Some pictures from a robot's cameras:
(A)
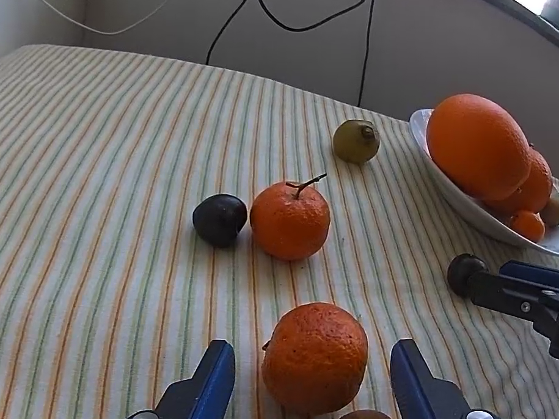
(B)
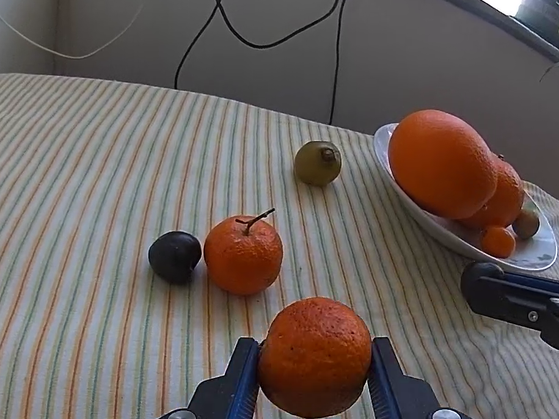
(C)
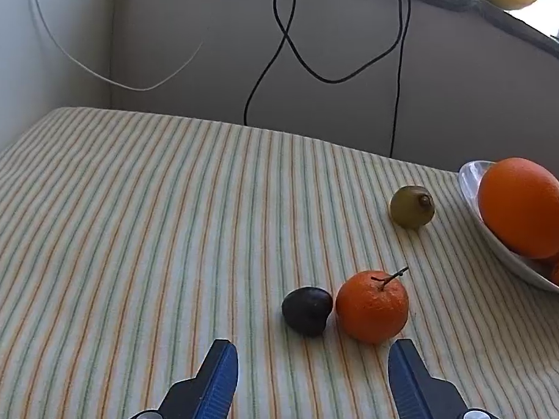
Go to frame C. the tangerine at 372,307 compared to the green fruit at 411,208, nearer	tangerine
